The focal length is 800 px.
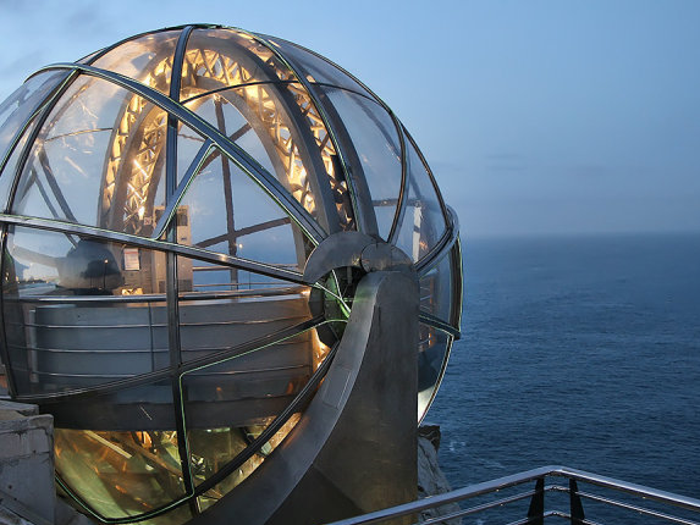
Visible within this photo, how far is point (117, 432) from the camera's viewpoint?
7.19m

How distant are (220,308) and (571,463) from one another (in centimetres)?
3284

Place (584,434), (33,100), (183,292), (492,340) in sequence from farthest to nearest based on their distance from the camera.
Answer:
(492,340) → (584,434) → (33,100) → (183,292)

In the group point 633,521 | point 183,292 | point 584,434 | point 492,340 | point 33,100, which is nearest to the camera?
point 183,292

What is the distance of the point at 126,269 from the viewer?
6.89 m

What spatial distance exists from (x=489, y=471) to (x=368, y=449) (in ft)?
93.7

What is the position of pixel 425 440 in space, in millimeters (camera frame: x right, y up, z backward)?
(1799, -4235, -19003)

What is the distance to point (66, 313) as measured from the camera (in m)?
7.16

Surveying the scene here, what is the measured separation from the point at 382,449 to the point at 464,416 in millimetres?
36634

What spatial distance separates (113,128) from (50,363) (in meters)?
2.28

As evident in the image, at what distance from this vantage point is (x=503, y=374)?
53.9 m

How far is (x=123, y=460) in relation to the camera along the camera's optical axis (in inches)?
288

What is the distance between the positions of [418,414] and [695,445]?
3630 centimetres

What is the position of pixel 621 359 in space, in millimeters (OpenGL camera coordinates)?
(19857, -7133, -59289)

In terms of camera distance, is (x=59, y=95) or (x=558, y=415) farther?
(x=558, y=415)

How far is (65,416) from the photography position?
7319 mm

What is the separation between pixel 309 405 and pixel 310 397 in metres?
0.08

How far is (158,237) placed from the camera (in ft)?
22.2

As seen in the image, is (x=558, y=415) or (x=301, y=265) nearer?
(x=301, y=265)

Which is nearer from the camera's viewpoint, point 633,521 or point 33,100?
point 33,100

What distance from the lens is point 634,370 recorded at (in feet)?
182

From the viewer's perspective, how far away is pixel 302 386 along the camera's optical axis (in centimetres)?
727

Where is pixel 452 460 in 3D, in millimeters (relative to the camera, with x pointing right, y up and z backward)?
(4519, -8766, -35258)
